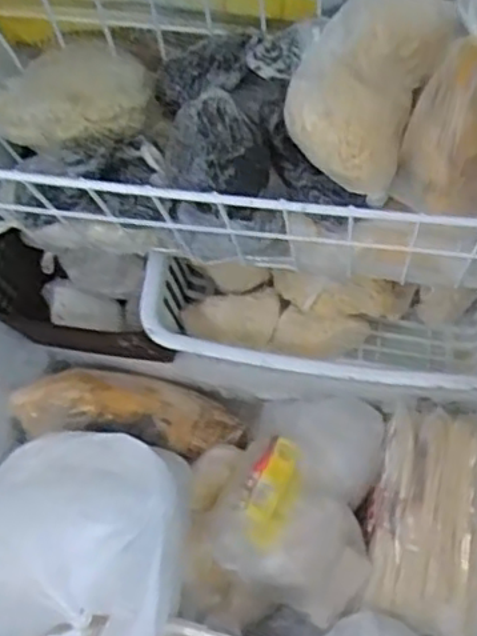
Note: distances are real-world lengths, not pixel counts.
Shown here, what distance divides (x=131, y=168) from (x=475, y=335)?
41.6cm

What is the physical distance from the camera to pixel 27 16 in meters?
0.713

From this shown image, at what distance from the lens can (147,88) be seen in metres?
0.718

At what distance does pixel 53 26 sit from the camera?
715 mm

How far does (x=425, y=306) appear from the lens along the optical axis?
2.716ft

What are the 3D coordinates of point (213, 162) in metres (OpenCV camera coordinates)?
(-0.019, -0.123, 0.617)

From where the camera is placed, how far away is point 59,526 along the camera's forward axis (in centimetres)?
77.0

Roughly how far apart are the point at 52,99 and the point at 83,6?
0.284 feet

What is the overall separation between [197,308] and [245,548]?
254 millimetres

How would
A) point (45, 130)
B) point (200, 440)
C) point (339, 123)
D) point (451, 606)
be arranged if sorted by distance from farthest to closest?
point (200, 440)
point (451, 606)
point (45, 130)
point (339, 123)

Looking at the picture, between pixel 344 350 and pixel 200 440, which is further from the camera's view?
pixel 200 440

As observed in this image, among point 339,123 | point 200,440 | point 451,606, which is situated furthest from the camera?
point 200,440

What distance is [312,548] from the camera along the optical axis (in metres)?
0.802

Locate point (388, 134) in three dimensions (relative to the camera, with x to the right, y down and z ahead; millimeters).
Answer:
(114, -139, 581)

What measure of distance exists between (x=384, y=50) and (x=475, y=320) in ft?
1.228

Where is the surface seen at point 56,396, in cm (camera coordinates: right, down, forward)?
(-19.0, 8.2, 85.2)

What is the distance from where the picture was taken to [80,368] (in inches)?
35.94

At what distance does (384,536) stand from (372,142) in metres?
0.459

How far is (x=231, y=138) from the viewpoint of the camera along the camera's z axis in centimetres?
61.2

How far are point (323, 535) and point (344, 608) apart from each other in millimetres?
73

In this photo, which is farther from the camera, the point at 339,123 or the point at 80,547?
the point at 80,547

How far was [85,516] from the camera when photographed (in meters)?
0.771

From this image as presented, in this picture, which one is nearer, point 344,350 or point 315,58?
point 315,58
